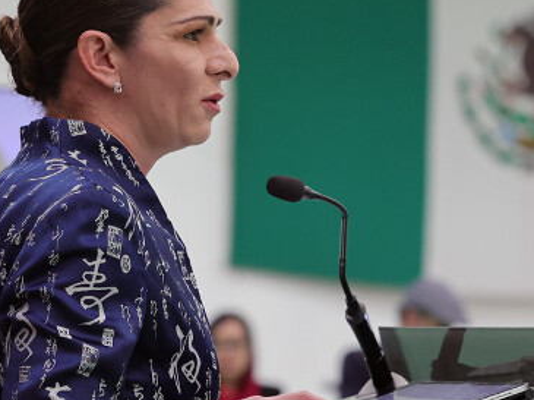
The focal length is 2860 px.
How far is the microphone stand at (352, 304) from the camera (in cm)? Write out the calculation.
Endpoints: (322, 193), (390, 393)
True size ~ 25.7 cm
Apparent size = sqrt((390 - 322)**2 + (393 - 193)**2) = 211 px
Depth = focal length * true size / apparent size = 2860 * 25.7 / 211 = 348.4 cm
